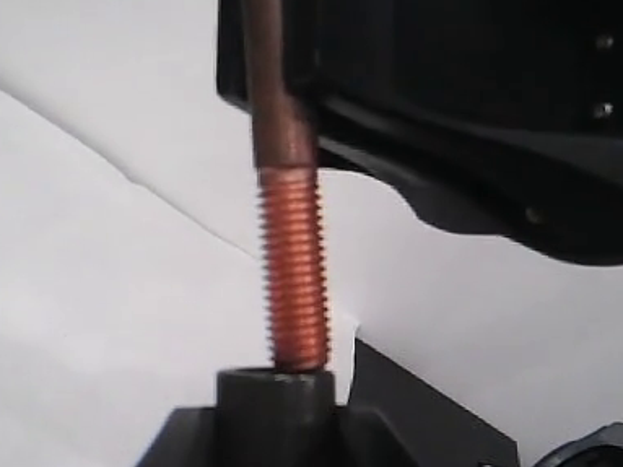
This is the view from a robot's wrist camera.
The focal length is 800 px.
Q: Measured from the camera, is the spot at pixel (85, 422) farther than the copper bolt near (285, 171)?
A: Yes
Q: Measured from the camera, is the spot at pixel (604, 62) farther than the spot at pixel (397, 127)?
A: Yes
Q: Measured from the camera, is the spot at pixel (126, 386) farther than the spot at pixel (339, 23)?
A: Yes
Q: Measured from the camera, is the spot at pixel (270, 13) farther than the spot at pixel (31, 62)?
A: No
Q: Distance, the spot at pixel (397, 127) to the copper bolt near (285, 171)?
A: 0.7 inches
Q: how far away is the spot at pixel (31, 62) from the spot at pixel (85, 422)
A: Just about 15.7 inches.
